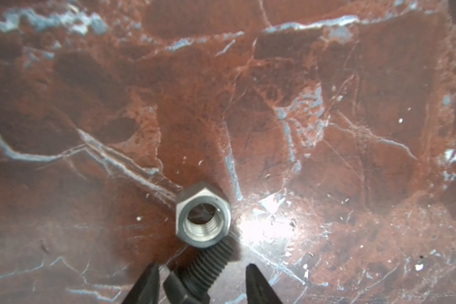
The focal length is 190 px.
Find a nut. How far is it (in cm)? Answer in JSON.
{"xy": [199, 235], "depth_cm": 8.7}
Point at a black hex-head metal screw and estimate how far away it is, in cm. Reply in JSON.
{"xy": [188, 285], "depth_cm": 8.3}
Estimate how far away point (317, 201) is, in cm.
10.3
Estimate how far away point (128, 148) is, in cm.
8.1
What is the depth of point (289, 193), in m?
0.099
